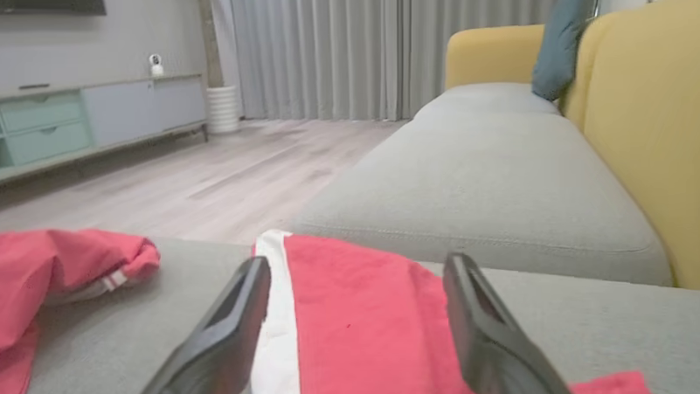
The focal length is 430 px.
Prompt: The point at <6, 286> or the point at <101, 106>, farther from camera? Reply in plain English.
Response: The more distant is the point at <101, 106>.

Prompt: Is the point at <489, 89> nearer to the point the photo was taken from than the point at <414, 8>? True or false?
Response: True.

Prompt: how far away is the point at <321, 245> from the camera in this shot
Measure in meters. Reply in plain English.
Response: The depth is 0.33 meters.

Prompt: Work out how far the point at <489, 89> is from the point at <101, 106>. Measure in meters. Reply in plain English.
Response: Somewhere around 2.08 meters.

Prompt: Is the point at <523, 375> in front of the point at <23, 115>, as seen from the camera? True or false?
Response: True.

